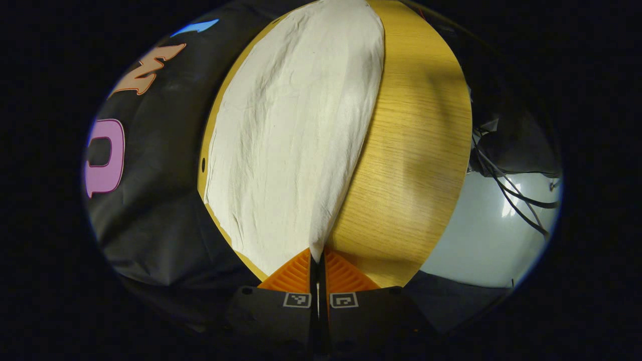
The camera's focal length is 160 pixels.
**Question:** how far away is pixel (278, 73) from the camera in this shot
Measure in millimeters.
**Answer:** I'd say 162 mm.

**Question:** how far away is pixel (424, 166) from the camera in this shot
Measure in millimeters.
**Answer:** I'd say 77 mm.

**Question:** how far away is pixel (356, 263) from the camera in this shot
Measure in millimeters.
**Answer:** I'd say 108 mm.

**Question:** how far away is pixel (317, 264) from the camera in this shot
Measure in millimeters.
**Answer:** I'd say 107 mm.

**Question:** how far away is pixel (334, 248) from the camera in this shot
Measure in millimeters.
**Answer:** I'd say 121 mm.

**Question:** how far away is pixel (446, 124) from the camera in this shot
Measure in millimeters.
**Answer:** I'd say 64 mm.

